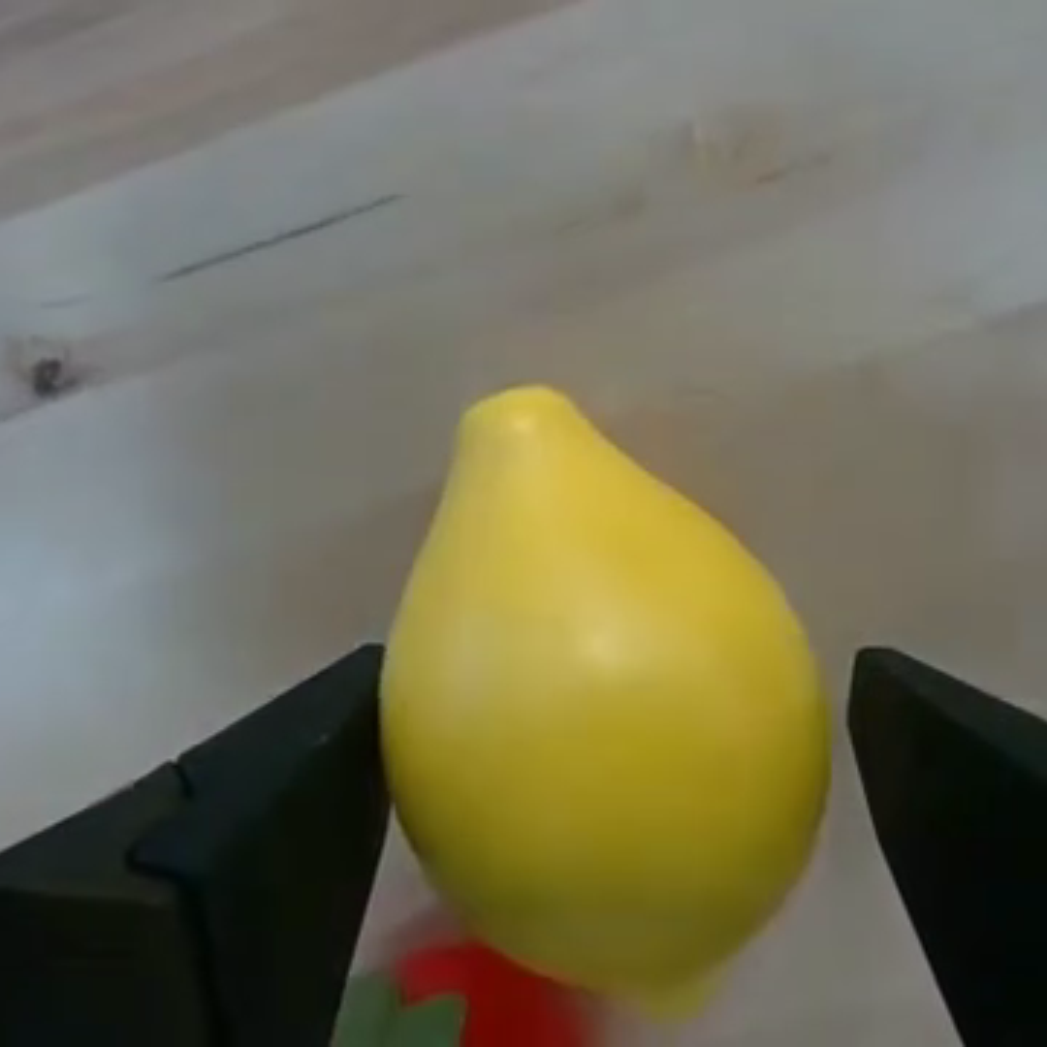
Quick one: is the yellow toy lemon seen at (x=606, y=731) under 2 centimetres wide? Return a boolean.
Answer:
false
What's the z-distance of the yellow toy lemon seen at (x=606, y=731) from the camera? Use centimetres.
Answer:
About 8.4 centimetres.
